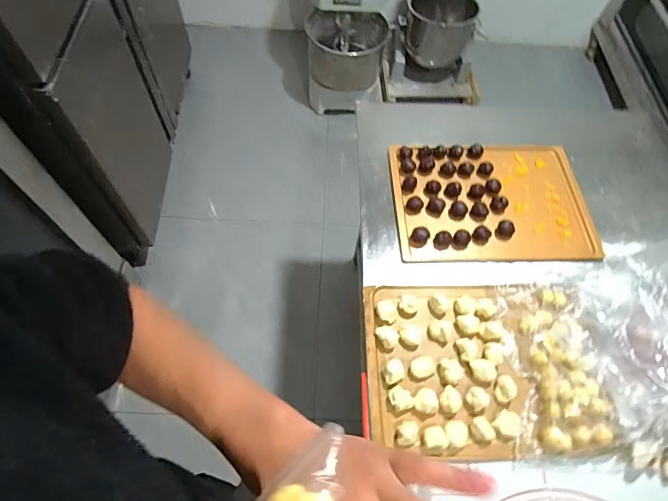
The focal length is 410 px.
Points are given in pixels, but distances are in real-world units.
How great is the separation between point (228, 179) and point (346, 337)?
0.970 meters

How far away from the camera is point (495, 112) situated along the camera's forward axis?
99.6cm

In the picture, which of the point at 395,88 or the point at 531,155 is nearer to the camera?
the point at 531,155

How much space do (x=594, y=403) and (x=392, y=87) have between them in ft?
5.588

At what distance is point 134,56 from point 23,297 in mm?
1588

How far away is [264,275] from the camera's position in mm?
1641

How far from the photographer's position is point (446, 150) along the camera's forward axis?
94.5 cm

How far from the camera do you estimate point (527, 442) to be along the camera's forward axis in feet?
2.273

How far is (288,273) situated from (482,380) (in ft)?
3.438

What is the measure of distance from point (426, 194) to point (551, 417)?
0.485 metres

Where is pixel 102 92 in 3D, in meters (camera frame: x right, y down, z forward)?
(-0.842, -0.573, 1.495)

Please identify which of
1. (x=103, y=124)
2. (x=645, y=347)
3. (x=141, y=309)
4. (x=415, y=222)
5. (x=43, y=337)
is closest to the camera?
(x=43, y=337)

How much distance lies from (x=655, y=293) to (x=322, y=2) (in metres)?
1.499

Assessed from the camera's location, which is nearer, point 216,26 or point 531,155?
point 531,155

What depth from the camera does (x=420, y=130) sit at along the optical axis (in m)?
0.991

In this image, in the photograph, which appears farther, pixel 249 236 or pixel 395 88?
pixel 395 88

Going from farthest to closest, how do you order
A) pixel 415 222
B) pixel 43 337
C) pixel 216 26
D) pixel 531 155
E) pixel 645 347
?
pixel 216 26 > pixel 531 155 > pixel 415 222 > pixel 645 347 > pixel 43 337

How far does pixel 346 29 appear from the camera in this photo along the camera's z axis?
1.763m

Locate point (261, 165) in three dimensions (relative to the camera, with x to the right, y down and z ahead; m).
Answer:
(-0.360, -0.424, 2.051)

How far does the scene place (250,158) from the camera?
205.4cm

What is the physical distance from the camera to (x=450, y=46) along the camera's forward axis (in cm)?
177.4

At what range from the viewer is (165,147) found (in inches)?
64.47

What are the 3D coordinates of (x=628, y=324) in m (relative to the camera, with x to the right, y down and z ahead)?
(0.521, 0.131, 0.727)
